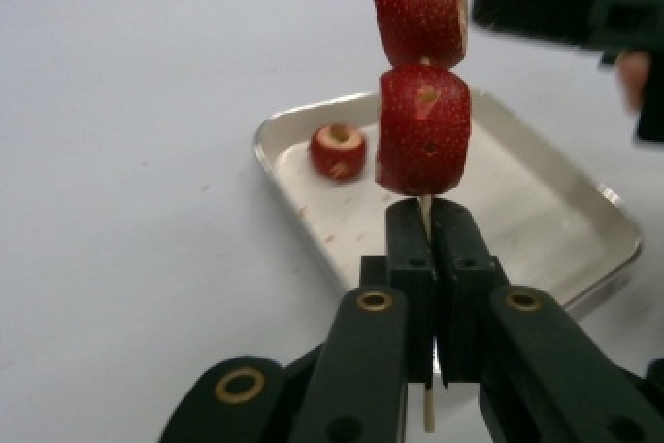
Input: How does the shallow metal tray at (562,236) compare with the bumpy red fruit chunk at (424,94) in distance from the camera? Answer closer or farther.
Output: Farther
Input: Someone wants to drag the bumpy red fruit chunk to the shallow metal tray at (562,236). Do they drag it right or left in the picture?
Output: Right
Input: On the screen, to get to the shallow metal tray at (562,236), which vertical direction does the bumpy red fruit chunk need to take?
Output: Down
Input: Estimate the width of the bumpy red fruit chunk: is it above 3 centimeters? (Y/N)
Output: N
